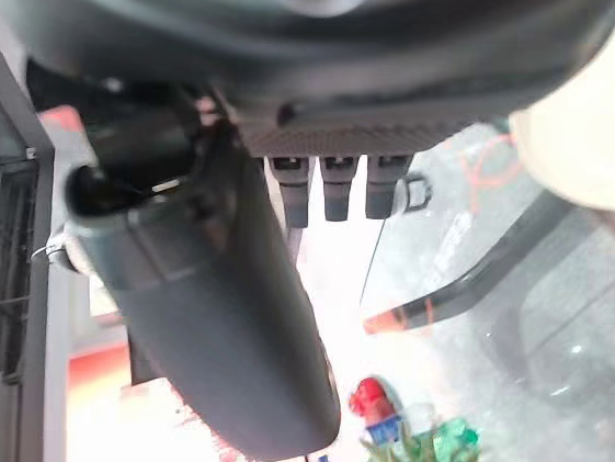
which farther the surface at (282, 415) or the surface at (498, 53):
The surface at (282, 415)
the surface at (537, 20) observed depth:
1.6 inches
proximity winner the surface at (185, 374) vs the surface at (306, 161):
The surface at (185, 374)
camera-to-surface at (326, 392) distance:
4.0 inches
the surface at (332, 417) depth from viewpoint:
4.3 inches
